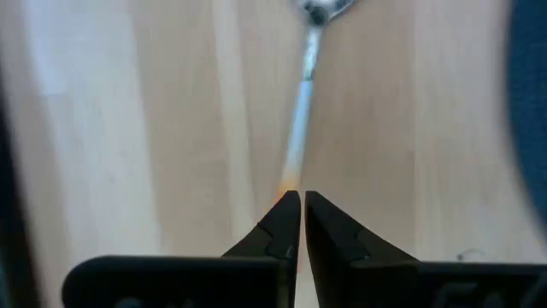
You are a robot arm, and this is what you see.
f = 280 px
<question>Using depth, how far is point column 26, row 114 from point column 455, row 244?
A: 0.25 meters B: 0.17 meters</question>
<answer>A</answer>
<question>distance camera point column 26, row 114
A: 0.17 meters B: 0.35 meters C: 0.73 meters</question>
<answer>A</answer>
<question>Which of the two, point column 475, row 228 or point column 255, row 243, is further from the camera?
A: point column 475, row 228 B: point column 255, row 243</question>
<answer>A</answer>
